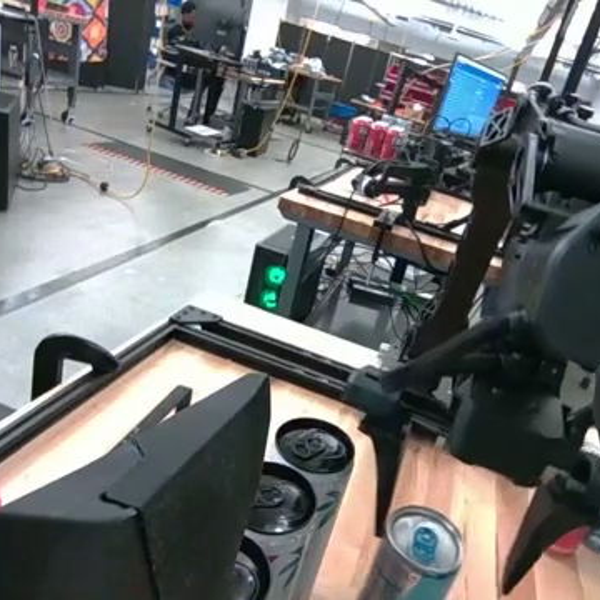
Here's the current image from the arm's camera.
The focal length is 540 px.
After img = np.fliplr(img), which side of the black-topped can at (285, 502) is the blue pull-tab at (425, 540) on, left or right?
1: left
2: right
1: left
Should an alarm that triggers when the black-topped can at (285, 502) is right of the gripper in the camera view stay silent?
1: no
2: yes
2: yes
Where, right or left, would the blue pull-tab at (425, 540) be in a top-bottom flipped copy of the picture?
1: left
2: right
2: right
